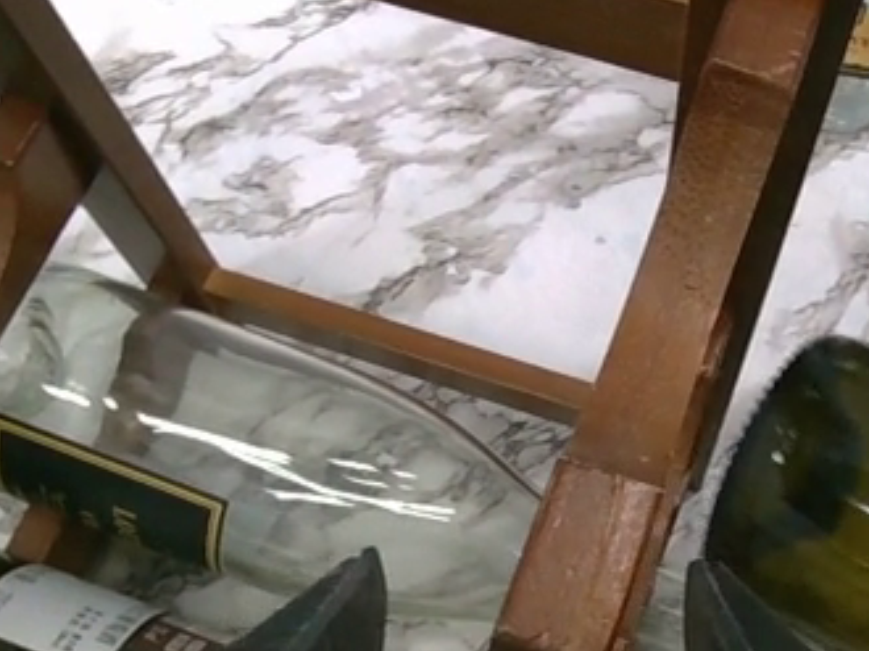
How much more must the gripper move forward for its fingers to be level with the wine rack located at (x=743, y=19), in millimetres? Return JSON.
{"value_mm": 80}
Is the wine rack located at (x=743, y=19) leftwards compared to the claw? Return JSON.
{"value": false}
